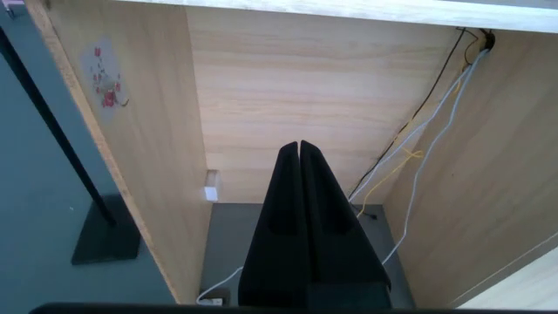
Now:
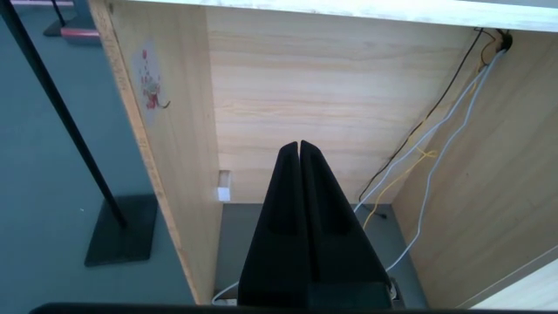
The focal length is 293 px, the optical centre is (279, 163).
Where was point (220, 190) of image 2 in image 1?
[207, 190]
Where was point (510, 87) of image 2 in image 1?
[493, 87]
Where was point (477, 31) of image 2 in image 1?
[459, 31]
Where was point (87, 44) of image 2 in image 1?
hidden
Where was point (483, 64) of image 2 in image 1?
[466, 64]
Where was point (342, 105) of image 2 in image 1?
[327, 104]
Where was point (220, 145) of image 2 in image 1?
[206, 144]
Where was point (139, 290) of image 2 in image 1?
[124, 289]
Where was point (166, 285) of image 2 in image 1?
[153, 284]
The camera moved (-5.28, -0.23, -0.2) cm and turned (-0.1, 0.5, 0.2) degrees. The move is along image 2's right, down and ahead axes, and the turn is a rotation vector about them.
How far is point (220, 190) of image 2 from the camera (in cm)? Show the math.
Same point in image 1: (207, 190)
Lens distortion: small
With the camera's turn undone = (207, 190) rotated by (0.1, -0.5, -0.2) degrees = (204, 190)
Disparity in x = 204 - 220 = -16 px
Pixels from centre = 204 - 279 = -75 px
Depth = (focal length · move right - pixels from centre · move ahead) / disparity = (293 · (-5.28) - (-75) · (-0.2)) / (-16) = (-1547.04 - 15) / (-16) = -1562.04 / (-16) = 97.6 cm
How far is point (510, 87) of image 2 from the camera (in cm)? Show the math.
Same point in image 1: (493, 87)
Lens distortion: small
With the camera's turn undone = (493, 87) rotated by (0.1, -0.5, -0.2) degrees = (489, 86)
Disparity in x = 489 - 510 = -21 px
Pixels from centre = 489 - 279 = 210 px
Depth = (focal length · move right - pixels from centre · move ahead) / disparity = (293 · (-5.28) - 210 · (-0.2)) / (-21) = (-1547.04 - (-42)) / (-21) = -1505.04 / (-21) = 71.7 cm
